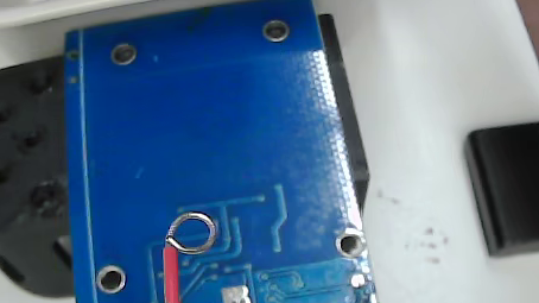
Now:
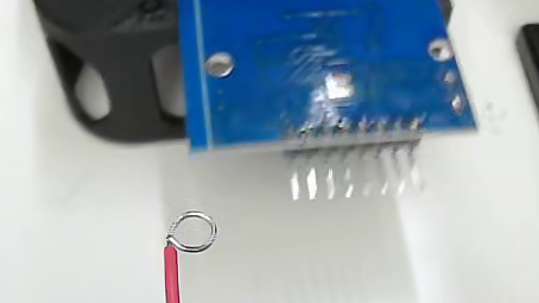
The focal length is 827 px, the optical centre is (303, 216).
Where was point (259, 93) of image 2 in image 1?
out of view
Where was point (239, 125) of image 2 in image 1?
out of view
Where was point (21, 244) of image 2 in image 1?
out of view
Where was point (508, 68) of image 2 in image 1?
[453, 183]
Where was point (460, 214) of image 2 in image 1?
out of view
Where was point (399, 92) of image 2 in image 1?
[300, 302]
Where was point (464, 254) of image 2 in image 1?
out of view
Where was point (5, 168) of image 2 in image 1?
out of view
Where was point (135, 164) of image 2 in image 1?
out of view
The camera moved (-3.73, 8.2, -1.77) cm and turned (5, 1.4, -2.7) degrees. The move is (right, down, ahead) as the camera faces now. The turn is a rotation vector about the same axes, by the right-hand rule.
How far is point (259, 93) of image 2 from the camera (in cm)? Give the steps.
Same point in image 1: out of view, so can't triangulate
Depth by eye ≈ 24.4 cm
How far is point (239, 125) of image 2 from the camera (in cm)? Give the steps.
Same point in image 1: out of view, so can't triangulate
Depth by eye ≈ 23.9 cm
